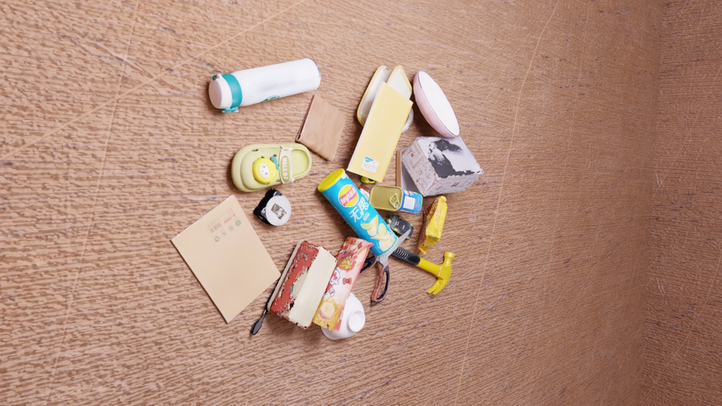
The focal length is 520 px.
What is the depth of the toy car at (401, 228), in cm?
130.9
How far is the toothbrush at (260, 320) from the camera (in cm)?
108.3
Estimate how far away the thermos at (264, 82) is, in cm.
99.8
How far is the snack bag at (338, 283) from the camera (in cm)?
113.7
